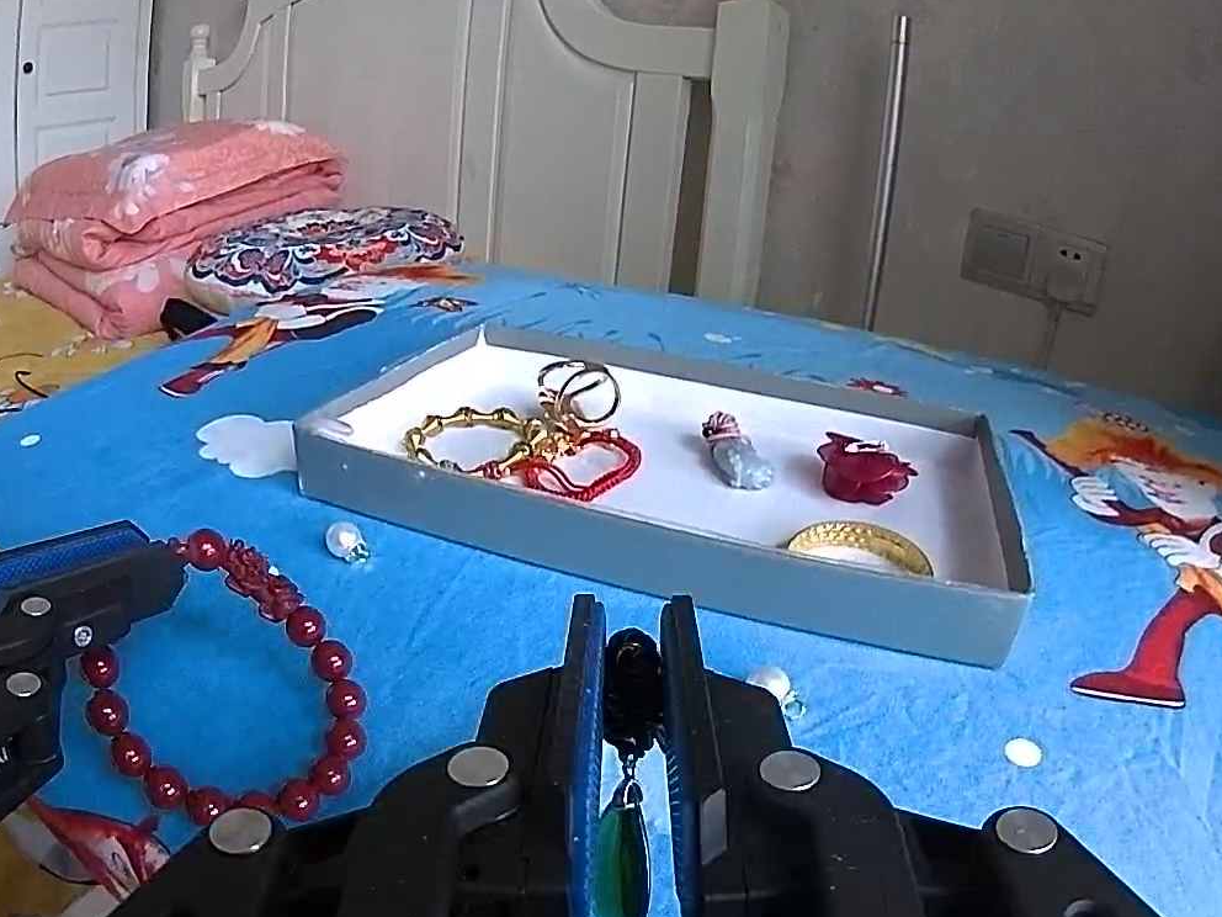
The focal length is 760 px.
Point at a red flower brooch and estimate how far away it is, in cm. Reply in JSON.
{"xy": [859, 470], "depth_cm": 32.5}
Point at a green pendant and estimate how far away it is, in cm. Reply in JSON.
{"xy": [620, 904], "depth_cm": 9.1}
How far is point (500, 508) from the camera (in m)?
0.270
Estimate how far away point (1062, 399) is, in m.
0.508
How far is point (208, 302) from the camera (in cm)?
82.0
